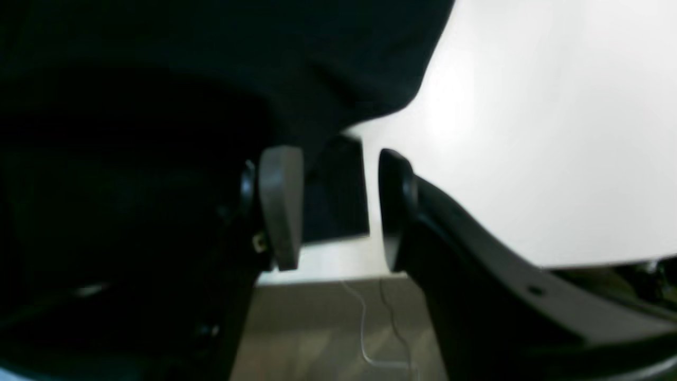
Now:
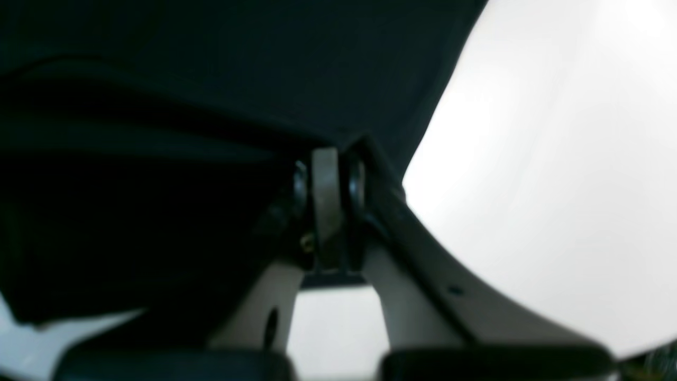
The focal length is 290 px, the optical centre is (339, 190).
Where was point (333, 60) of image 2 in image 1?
out of view
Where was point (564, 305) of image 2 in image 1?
[615, 202]
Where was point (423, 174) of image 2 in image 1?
[455, 52]
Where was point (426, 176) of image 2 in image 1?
[457, 53]
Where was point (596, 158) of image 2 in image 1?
[655, 31]
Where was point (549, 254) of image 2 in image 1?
[600, 144]
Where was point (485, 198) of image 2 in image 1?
[527, 79]
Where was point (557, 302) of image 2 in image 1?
[608, 199]
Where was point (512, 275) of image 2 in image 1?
[558, 169]
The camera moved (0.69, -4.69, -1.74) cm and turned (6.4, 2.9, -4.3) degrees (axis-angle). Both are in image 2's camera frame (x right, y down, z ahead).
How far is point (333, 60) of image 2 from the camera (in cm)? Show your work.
In image 1: out of view, so can't triangulate
Depth: about 17.3 cm
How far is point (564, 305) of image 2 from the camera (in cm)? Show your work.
In image 1: (615, 202)
Lens distortion: small
With the camera's turn undone = (615, 202) rotated by (-6.4, -2.9, 4.3) degrees = (589, 253)
Disparity in y = 253 - 305 = -52 px
Pixels from centre = 253 - 190 = 63 px
Depth = (focal length * move down - pixels from centre * move ahead) / disparity = (290 * (-4.69) - 63 * (-1.74)) / (-52) = (-1360.1 - (-109.62)) / (-52) = -1250.48 / (-52) = 24.0 cm
